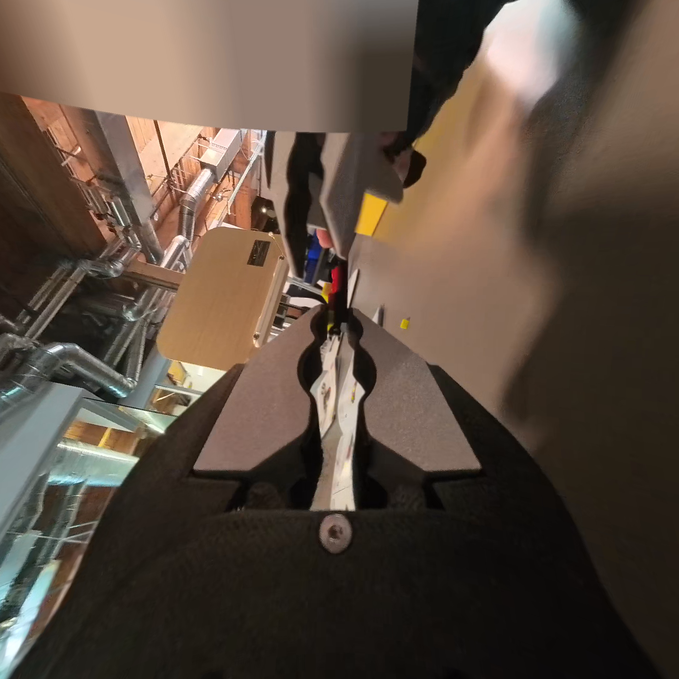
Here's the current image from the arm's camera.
(1) please estimate depth for the spot at (29, 206)
Report lengths in metres.
Solution: 2.37
(2) How far back from the lens is the spot at (359, 259) in metres?
Solution: 0.65
(3) how far away is the spot at (29, 206) from the spot at (547, 441)
Report lengths in metres.
Solution: 3.68
(4) Give me the depth of the spot at (20, 514). Report lengths in metres.
Solution: 2.58
(5) Work out how far the spot at (292, 240) is from the spot at (74, 164). Report lengths in metres.
Solution: 4.22
(6) From this vantage point, how far off is the spot at (187, 163) in metres?
Solution: 4.73
(7) How far do you reckon the spot at (20, 514) is from the spot at (187, 163) in metres?
Solution: 5.00
(8) Find the distance between the spot at (74, 164) and the camera. Report lengths in metres.
Solution: 2.91
